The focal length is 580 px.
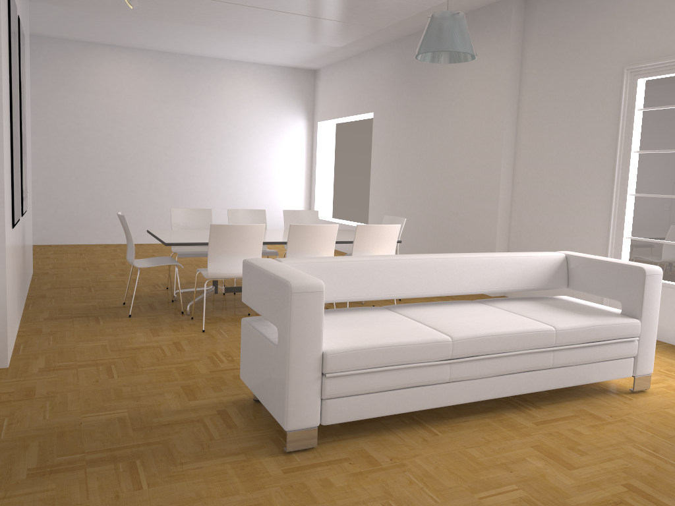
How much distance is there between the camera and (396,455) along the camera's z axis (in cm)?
287

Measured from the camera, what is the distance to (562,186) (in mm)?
6279

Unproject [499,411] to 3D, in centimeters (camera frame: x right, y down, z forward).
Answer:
(97, 102, 348)

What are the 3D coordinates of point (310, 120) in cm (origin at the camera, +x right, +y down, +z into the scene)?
(-56, -245, 1193)

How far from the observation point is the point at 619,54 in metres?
5.62

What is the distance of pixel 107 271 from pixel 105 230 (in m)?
3.03

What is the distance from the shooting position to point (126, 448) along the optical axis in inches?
111

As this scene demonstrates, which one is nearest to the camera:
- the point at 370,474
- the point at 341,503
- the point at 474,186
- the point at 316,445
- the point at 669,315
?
the point at 341,503

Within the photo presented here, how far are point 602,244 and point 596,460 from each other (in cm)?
339

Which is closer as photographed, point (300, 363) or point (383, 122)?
point (300, 363)

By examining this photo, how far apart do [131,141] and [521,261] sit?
8.33 metres

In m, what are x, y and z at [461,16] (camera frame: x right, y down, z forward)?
(0.88, -1.60, 4.16)

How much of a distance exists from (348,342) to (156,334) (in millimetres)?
2445

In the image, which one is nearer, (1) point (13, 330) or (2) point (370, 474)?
(2) point (370, 474)

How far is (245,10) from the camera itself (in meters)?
7.08

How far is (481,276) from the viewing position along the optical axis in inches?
157

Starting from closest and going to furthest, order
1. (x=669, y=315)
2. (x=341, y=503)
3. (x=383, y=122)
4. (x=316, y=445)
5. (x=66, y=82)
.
(x=341, y=503), (x=316, y=445), (x=669, y=315), (x=383, y=122), (x=66, y=82)

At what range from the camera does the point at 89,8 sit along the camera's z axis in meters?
7.30

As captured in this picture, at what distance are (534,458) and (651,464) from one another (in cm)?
57

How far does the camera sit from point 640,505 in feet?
8.20

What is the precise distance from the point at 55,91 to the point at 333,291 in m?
8.47

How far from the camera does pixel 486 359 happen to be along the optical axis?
10.7ft

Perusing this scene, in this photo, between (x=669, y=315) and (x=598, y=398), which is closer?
(x=598, y=398)
